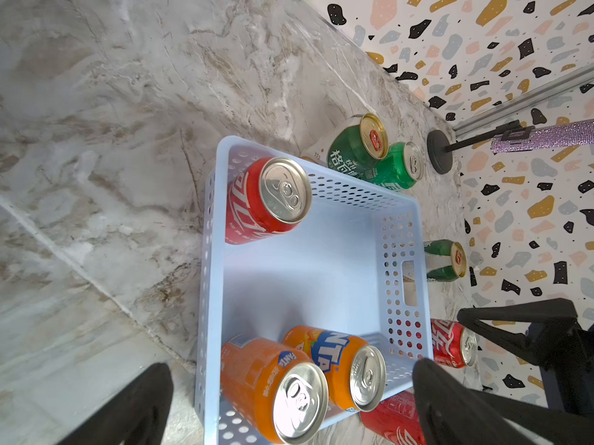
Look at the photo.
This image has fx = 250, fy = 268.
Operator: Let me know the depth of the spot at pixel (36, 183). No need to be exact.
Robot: 20 cm
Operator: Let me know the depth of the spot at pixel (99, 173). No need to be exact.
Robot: 23 cm
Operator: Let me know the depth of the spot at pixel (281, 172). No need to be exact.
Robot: 21 cm
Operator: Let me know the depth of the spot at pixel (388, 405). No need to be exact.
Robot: 35 cm
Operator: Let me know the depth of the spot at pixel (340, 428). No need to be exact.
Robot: 35 cm
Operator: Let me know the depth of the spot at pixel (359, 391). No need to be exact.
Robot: 23 cm
